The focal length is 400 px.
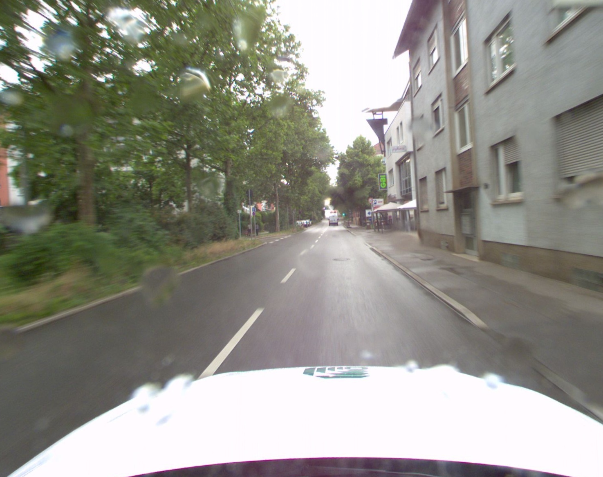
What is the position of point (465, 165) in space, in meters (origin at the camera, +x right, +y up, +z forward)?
(5.67, 2.49, 13.19)

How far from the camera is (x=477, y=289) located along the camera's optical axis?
7323 millimetres

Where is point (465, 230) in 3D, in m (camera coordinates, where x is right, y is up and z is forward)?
(5.82, 0.26, 13.57)

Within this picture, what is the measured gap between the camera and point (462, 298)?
6759 mm

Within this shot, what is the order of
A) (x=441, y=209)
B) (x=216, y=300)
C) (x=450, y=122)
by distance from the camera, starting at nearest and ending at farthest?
(x=216, y=300) < (x=450, y=122) < (x=441, y=209)

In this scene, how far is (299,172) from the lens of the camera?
5434 cm

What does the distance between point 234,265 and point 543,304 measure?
1035 cm

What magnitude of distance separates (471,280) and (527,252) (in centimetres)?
178

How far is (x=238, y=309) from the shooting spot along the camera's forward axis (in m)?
7.01

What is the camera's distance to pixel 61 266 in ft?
28.2

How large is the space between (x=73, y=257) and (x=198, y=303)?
10.2 ft

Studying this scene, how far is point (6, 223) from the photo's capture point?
17.6 meters

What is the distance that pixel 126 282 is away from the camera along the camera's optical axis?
10.0 meters

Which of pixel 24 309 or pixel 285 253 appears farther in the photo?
pixel 285 253

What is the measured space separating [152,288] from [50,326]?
3301 millimetres

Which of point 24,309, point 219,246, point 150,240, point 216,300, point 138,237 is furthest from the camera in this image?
point 219,246

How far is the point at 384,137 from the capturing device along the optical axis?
146ft

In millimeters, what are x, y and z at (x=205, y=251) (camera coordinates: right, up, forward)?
(-3754, -469, 16097)

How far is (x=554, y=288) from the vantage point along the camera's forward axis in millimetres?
6819

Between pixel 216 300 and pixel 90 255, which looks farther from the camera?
pixel 90 255

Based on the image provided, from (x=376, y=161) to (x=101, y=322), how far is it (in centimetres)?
5815

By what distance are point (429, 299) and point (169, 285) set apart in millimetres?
6382

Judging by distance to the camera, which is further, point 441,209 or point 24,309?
point 441,209
